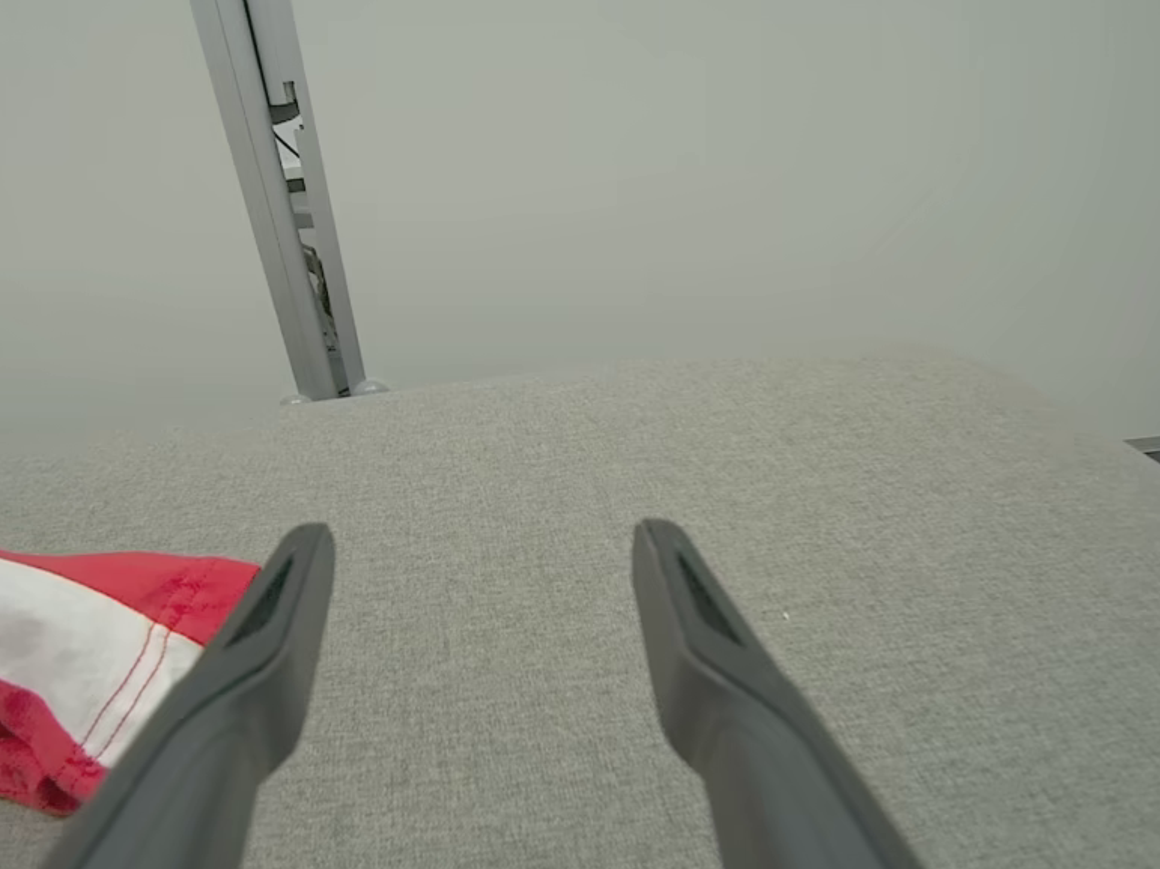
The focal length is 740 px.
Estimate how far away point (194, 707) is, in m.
0.073
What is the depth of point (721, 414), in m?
0.349
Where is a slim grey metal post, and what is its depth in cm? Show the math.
Position in the image: (264, 133)
Edges: (228, 142), (315, 123)
Apparent size = sqrt((315 - 228)^2 + (142 - 123)^2) = 89 px
Actual size ≈ 7.1 cm
Distance = focal length * actual size / apparent size = 740 * 7.1 / 89 = 59.0 cm
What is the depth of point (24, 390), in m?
0.688
